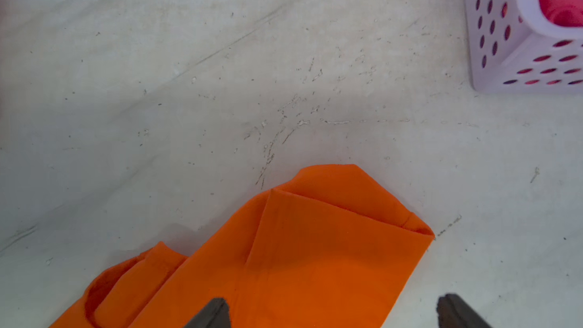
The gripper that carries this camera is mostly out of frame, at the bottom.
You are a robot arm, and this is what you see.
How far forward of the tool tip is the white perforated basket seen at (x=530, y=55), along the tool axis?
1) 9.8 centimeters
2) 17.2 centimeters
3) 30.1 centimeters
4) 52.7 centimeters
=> 1
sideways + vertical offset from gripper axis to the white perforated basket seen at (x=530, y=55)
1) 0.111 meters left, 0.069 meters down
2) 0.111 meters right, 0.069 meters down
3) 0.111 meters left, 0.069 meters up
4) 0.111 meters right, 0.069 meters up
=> 4
